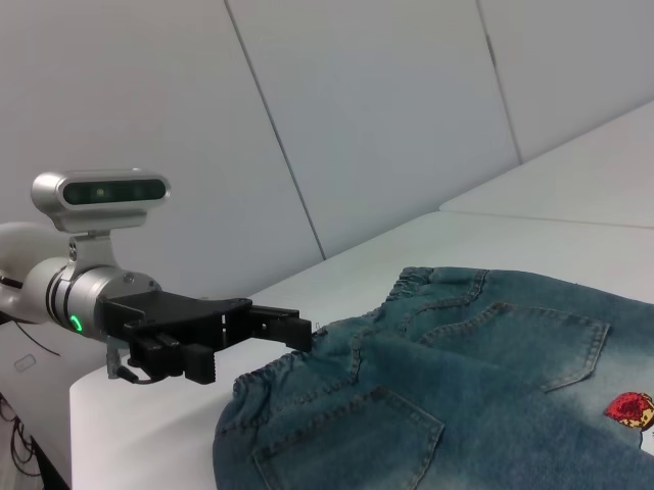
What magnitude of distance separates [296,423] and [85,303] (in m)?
0.18

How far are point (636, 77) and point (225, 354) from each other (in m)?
0.87

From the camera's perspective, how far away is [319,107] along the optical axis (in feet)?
3.03

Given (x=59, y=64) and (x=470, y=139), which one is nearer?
(x=59, y=64)

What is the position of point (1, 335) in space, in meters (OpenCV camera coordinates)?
(-0.458, 0.121, 0.864)

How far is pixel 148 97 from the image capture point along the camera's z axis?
84.1 cm

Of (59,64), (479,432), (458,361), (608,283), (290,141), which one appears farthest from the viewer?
(290,141)

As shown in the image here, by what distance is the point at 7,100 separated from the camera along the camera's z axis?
78.7 cm

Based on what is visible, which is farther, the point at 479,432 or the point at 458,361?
the point at 458,361

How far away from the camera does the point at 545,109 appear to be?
1.05 metres

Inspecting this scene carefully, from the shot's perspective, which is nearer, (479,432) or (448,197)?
(479,432)

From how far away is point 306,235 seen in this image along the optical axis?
951 mm

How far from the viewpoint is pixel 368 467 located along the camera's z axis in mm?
400

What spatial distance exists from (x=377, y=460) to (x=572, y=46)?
0.88 m

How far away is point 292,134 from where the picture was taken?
917mm

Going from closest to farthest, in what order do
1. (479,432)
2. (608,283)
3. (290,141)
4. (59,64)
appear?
(479,432) < (608,283) < (59,64) < (290,141)

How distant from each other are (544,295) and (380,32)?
55.9 centimetres

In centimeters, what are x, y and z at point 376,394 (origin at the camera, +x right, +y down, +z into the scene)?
(3.3, 11.2, 47.5)

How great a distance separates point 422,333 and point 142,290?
230 mm

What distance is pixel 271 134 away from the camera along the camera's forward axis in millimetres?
906

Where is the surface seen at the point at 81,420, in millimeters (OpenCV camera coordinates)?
(-274, 187, 679)

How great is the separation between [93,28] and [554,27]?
70.9 centimetres

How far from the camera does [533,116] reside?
104.3 centimetres
